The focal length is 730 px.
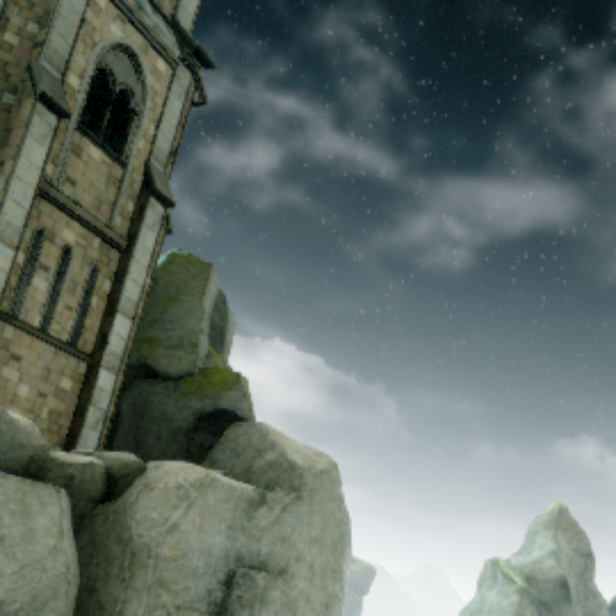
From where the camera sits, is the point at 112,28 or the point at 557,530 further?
the point at 557,530

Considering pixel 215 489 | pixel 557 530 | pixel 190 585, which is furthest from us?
pixel 557 530

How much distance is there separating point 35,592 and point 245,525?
5.84 metres

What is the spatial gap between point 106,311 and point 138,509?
7248mm

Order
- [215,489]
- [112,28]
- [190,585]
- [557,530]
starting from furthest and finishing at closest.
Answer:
[557,530]
[112,28]
[215,489]
[190,585]

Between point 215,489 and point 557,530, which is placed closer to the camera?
point 215,489

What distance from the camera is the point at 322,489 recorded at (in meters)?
20.6

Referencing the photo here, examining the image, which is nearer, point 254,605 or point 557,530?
point 254,605

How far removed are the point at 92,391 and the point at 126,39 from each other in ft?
32.5

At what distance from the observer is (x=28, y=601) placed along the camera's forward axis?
13498 millimetres

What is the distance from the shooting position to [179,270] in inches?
1058

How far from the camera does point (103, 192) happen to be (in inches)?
857

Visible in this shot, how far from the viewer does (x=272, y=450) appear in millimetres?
20963

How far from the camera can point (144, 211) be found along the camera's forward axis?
2235 cm

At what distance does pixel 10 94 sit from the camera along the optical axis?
19940mm

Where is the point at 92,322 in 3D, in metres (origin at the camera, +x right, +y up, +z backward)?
(-6.07, -0.62, -21.23)

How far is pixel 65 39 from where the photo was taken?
2082 cm

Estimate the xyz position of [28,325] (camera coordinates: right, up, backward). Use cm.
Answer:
(-714, -63, -1928)

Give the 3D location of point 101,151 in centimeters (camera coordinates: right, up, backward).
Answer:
(-567, 403, -2177)

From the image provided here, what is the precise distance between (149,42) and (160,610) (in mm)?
16254

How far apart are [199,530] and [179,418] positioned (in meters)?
6.84

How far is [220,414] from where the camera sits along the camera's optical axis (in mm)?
23760

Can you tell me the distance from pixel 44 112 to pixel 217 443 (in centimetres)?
1003
